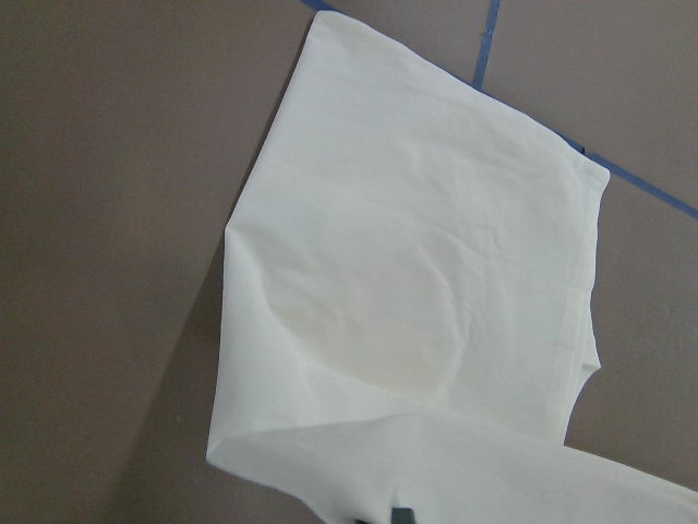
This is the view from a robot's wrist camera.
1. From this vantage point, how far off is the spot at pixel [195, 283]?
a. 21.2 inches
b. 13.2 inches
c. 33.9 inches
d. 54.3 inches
b.
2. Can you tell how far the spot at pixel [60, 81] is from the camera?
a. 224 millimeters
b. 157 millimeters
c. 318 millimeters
c.
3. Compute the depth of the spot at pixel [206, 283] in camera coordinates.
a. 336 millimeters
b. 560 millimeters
a.
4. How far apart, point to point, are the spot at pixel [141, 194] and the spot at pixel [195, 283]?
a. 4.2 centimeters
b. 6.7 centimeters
b.
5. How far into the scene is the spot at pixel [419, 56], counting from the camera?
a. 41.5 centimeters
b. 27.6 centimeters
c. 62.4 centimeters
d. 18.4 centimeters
a.
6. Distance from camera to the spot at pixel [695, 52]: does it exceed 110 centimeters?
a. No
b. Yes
a.
